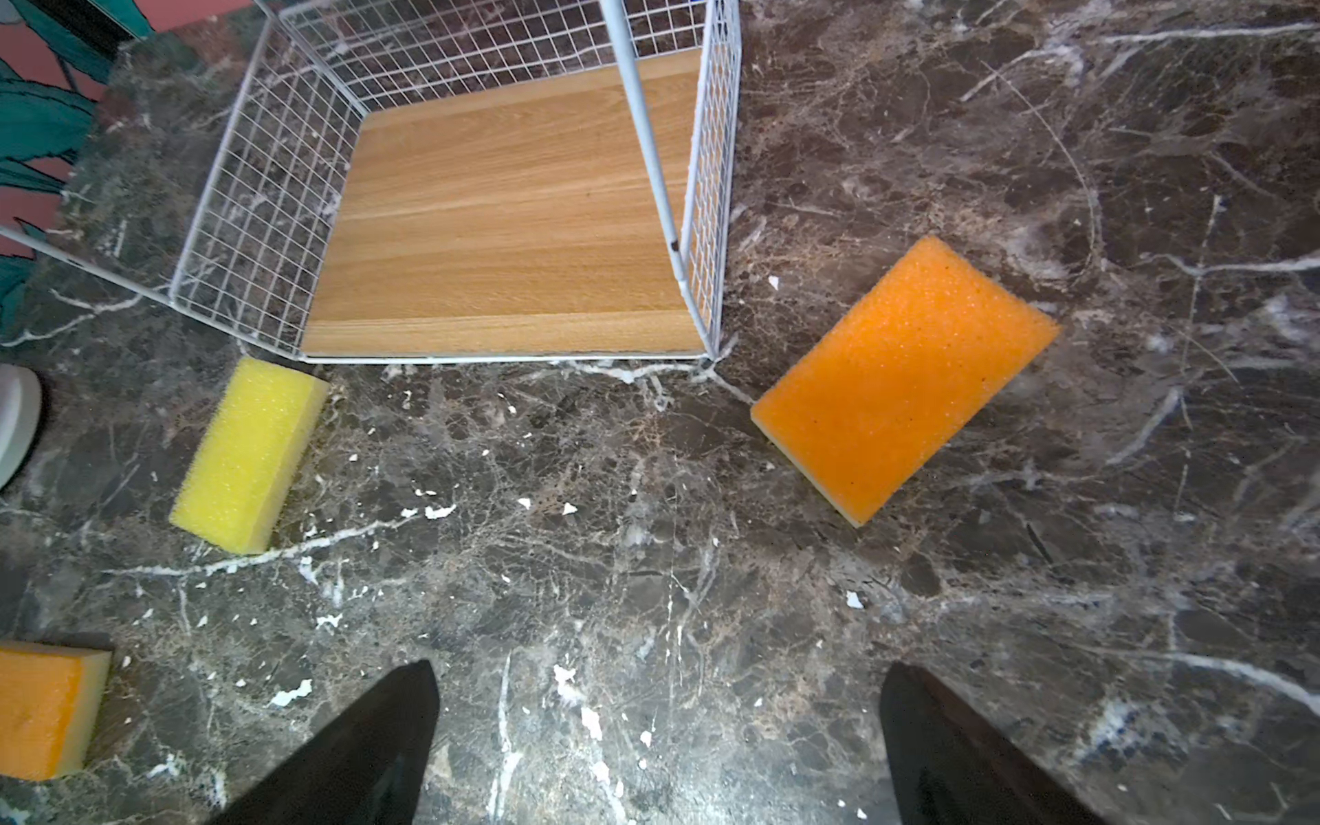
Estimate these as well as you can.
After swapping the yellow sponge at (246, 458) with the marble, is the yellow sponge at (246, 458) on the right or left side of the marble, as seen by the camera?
right

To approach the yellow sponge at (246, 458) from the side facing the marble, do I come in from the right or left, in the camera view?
right

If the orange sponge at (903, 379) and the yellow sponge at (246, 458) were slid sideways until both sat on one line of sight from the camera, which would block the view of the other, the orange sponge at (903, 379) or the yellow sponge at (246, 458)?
the orange sponge

